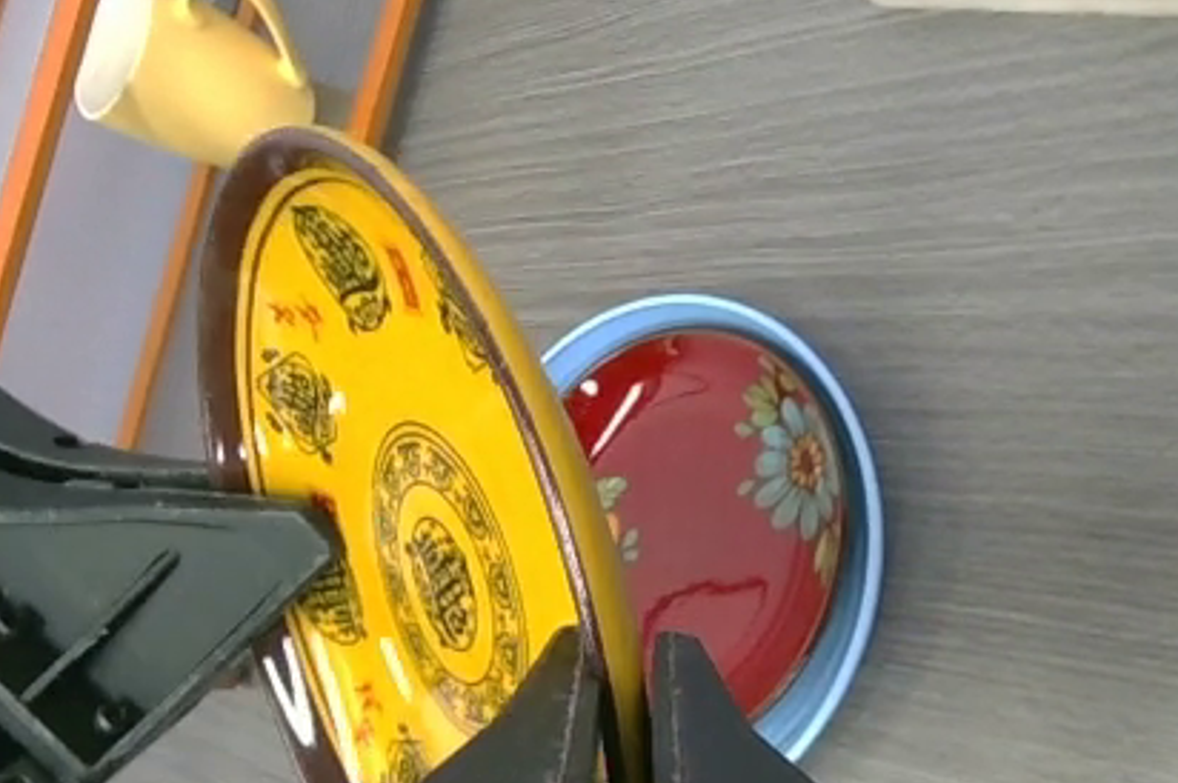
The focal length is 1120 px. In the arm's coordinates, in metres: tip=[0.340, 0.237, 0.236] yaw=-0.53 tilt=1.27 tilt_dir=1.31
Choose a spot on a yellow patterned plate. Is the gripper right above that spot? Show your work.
Yellow patterned plate: at (378, 392)
Where the gripper would land: (1144, 763)
Gap right in the image ≈ -0.051 m
Gap up in the image ≈ 0.050 m
Image right, in the arm's axes = (cos(yaw), sin(yaw)) = (cos(-0.53), sin(-0.53)) = (0.863, -0.506)
Image up, in the arm's axes = (-sin(yaw), cos(yaw)) = (0.506, 0.863)
Move = gap right · image right + gap up · image up = -0.051 · (0.863, -0.506) + 0.050 · (0.506, 0.863) = (-0.019, 0.069) m
New position = tip + move = (0.340, 0.237) + (-0.019, 0.069) = (0.321, 0.306) m
Length of the move = √((-0.019)² + 0.069²) = 0.072 m
Lined up (within 0.02 m)? 0.072 ≥ 0.02, so no
